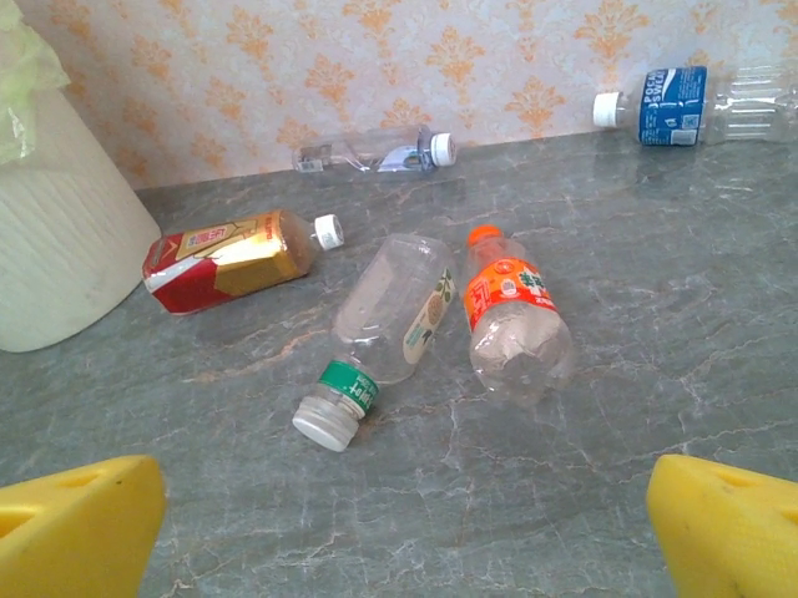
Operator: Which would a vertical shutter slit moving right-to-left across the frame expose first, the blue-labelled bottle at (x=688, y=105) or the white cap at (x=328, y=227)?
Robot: the blue-labelled bottle
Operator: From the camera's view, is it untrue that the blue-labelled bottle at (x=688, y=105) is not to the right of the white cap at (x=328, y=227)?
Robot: yes
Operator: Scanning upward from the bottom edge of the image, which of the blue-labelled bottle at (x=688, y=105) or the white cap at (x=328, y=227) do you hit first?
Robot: the white cap
